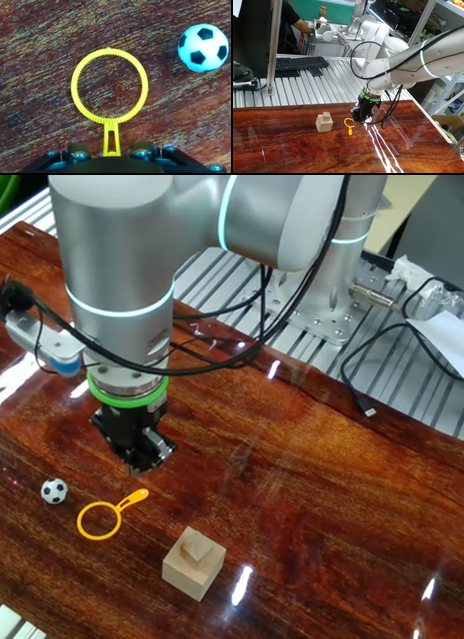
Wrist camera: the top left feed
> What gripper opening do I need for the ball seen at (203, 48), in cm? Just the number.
3.4
